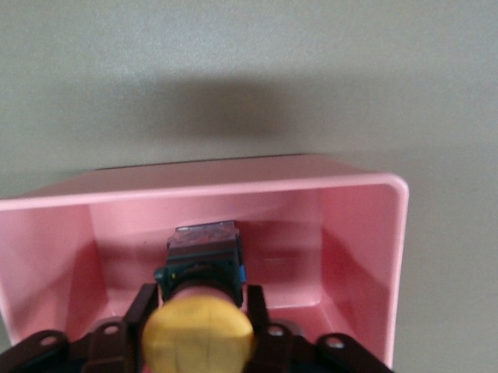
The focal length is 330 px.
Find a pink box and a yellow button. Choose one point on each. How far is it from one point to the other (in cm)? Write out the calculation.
Pink box: pixel (70, 249), depth ~ 16.2 cm
Yellow button: pixel (198, 337), depth ~ 11.1 cm
Offset across the image ~ 7.0 cm
Depth offset = 16.2 - 11.1 = 5.1 cm
Distance = sqrt(offset across the image**2 + depth offset**2) = sqrt(7.0**2 + 5.1**2) = 8.7 cm
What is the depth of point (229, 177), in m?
0.13
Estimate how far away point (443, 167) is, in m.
0.18
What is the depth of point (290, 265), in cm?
19.7
